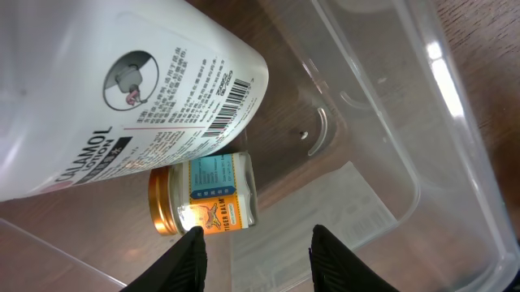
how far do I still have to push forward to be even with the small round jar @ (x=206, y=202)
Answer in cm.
Around 3 cm.
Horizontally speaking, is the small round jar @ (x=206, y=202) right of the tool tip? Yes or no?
No.
